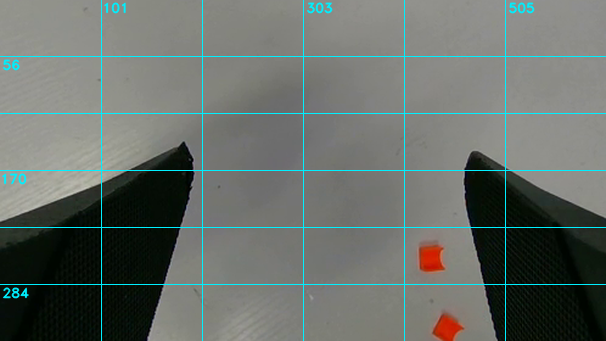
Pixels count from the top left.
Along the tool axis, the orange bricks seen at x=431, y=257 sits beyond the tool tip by 5 cm.
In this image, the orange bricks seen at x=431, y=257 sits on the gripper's right.
